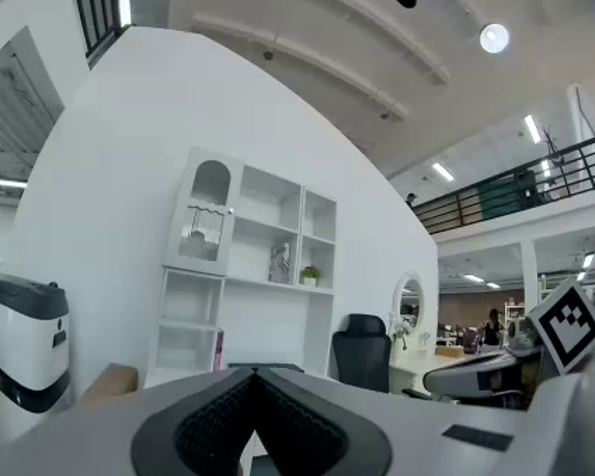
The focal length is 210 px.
<question>What depth would a depth sensor at the camera report for pixel column 77, row 381?</question>
<answer>63.8 centimetres</answer>
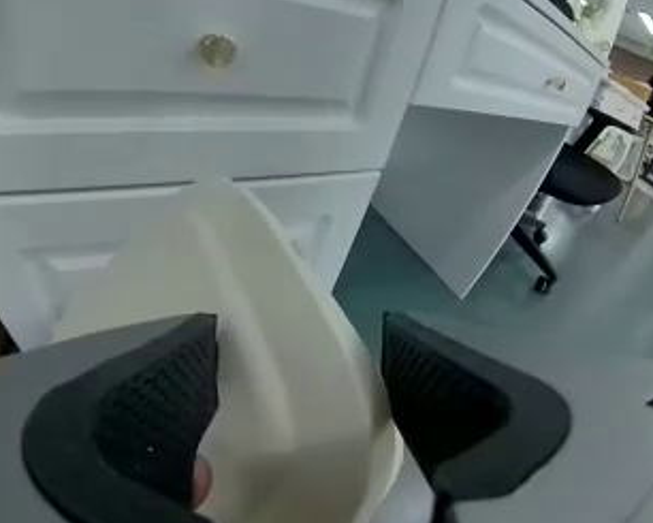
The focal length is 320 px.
<question>What depth would a depth sensor at the camera report for pixel column 487, row 351?</question>
<answer>7.7 centimetres</answer>
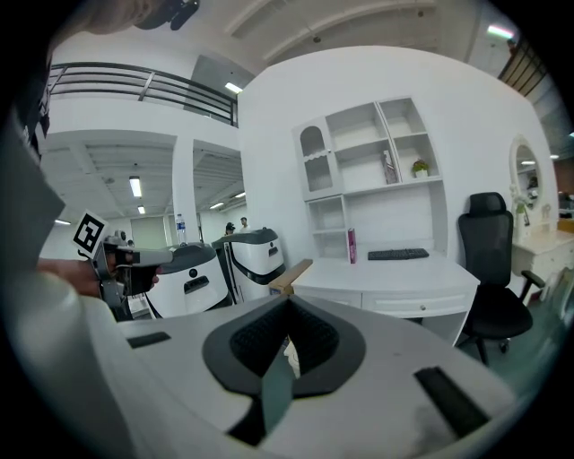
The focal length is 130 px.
<question>What depth would a depth sensor at the camera report for pixel column 241, row 246?</question>
<answer>122.2 centimetres</answer>
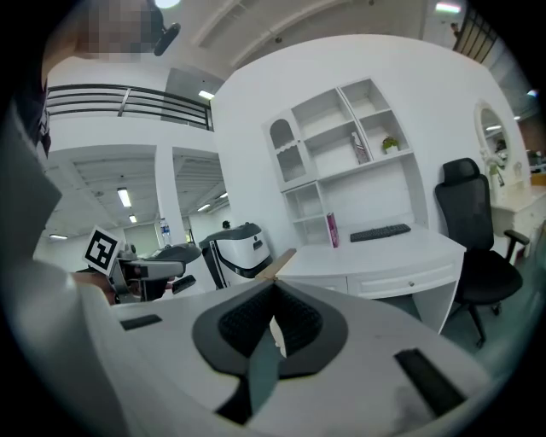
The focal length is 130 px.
<question>What depth would a depth sensor at the camera report for pixel column 357, row 106?</question>
<answer>82.9 centimetres</answer>
